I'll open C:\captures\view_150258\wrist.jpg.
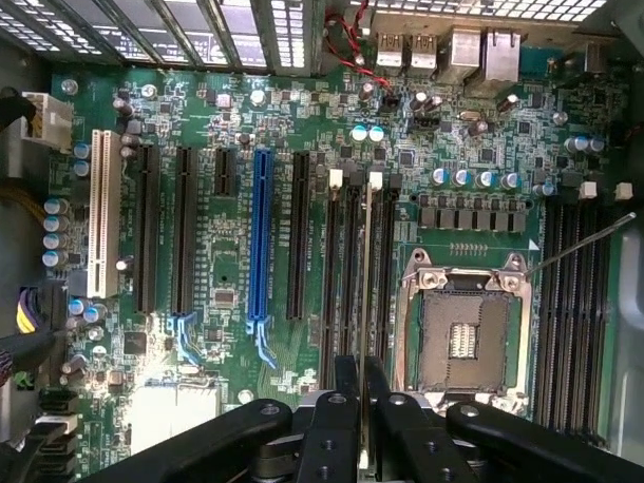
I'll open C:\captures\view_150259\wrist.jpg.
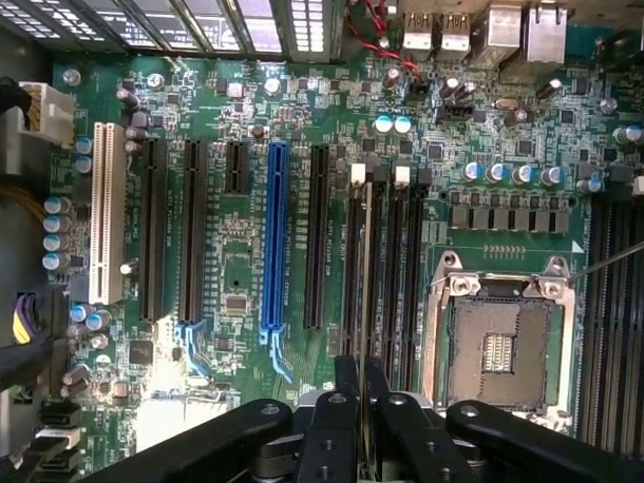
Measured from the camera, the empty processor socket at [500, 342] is 210 mm away.
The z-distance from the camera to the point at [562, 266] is 210 mm.
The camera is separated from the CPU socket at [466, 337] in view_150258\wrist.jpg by 233 mm.
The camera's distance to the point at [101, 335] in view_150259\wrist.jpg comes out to 210 mm.
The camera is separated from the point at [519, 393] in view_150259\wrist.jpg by 210 mm.
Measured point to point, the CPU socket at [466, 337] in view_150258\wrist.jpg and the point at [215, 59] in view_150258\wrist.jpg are 203 mm apart.
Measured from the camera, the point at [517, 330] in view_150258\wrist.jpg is 236 mm away.
